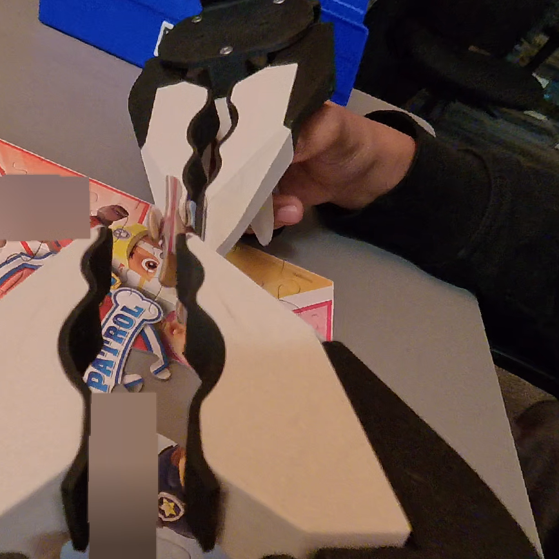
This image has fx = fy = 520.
The camera's distance to pixel (243, 25) comes out to 9.7 in.
The camera depth at pixel (538, 135) is 161.2 in.
Out of pixel (545, 56) and pixel (536, 45), the one further from the camera is pixel (536, 45).
In camera coordinates, pixel (421, 336) has a depth of 13.7 in.
From the lens, pixel (250, 354) is about 3.7 in away.
